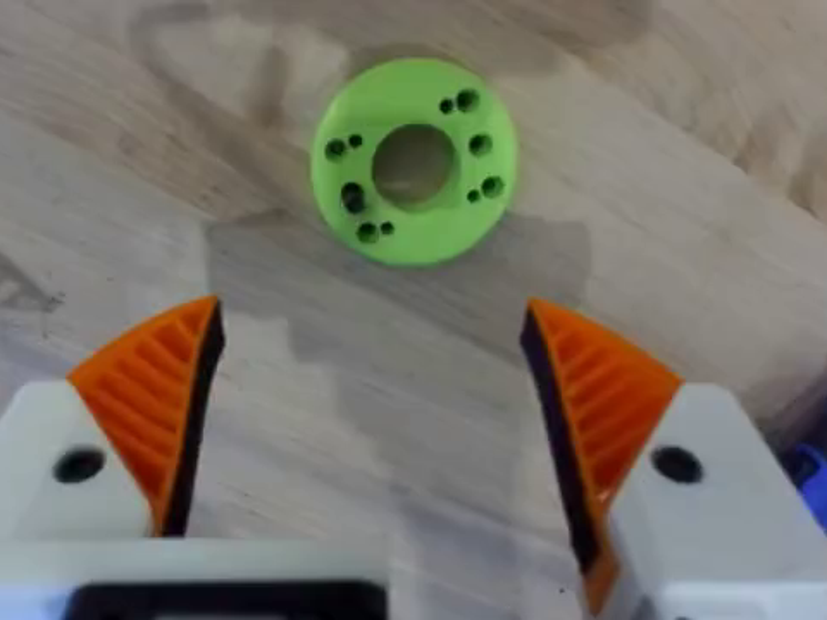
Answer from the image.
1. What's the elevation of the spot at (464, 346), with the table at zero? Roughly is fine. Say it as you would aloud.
zero centimetres
